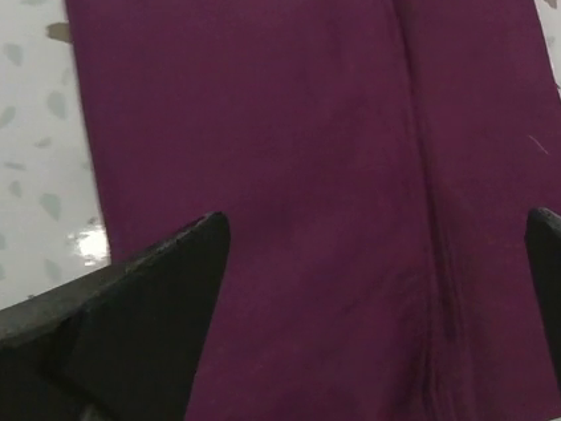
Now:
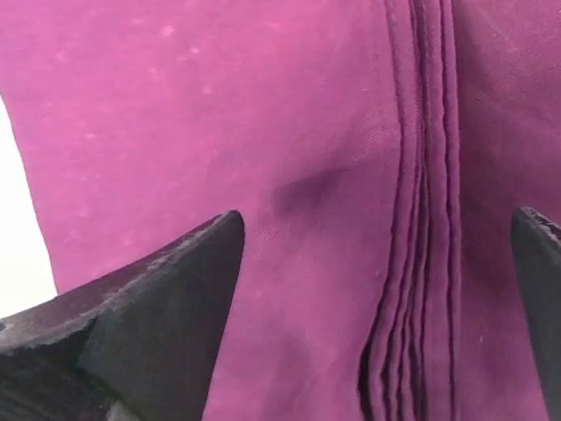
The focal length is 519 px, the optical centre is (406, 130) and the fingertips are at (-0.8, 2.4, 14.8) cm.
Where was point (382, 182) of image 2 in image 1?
[416, 285]
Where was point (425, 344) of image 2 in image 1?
[448, 382]
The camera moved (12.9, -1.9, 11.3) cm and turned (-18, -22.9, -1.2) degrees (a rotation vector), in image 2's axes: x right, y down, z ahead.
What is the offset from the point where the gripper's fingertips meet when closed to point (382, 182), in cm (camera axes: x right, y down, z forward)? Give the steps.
Same point in image 1: (416, 285)
Lens distortion: small
Corrected for the turn = (416, 285) rotated by (18, 22.9, 1.2) degrees = (632, 124)
Disparity in x = 632 - 382 = 250 px
Pixels from centre = 632 - 406 = 226 px
Depth = (focal length * move right - pixels from centre * move ahead) / disparity = (519 * 12.9 - 226 * 11.3) / 250 = (6695.1 - 2553.8) / 250 = 4141.3 / 250 = 16.6 cm
Right of the camera = (x - centre x) * depth / focal length = (382 - 406) * 16.6 / 519 = -0.8 cm
Down from the camera = (y - centre y) * depth / focal length = (182 - 130) * 16.6 / 519 = 1.7 cm
From the fingertips = (right, down, depth) - fingertips = (-0.8, 1.7, 16.6) - (-0.8, 2.4, 14.8) = (0.0, -0.7, 1.8) cm
Would the fingertips close on that exact spot? no
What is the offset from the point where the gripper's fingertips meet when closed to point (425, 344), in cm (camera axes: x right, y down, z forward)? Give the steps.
Same point in image 1: (448, 382)
Lens distortion: small
Corrected for the turn = (448, 382) rotated by (18, 22.9, 1.2) degrees = (658, 220)
Disparity in x = 658 - 425 = 233 px
Pixels from centre = 658 - 406 = 252 px
Depth = (focal length * move right - pixels from centre * move ahead) / disparity = (519 * 12.9 - 252 * 11.3) / 233 = (6695.1 - 2847.6) / 233 = 3847.5 / 233 = 16.5 cm
Right of the camera = (x - centre x) * depth / focal length = (425 - 406) * 16.5 / 519 = 0.6 cm
Down from the camera = (y - centre y) * depth / focal length = (344 - 130) * 16.5 / 519 = 6.8 cm
From the fingertips = (right, down, depth) - fingertips = (0.6, 6.8, 16.5) - (-0.8, 2.4, 14.8) = (1.4, 4.4, 1.7) cm
Would the fingertips close on that exact spot? no
